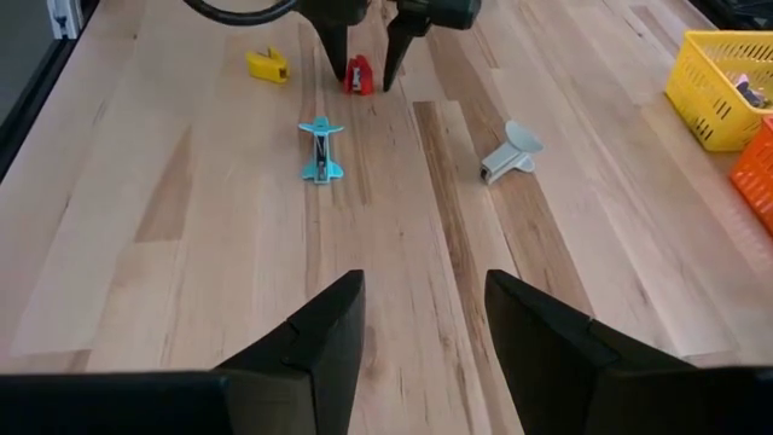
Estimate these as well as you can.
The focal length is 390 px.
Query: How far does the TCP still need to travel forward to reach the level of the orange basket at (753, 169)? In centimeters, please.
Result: 20.9 centimeters.
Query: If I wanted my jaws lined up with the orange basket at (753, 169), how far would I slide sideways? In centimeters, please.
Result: Right 27.6 centimeters.
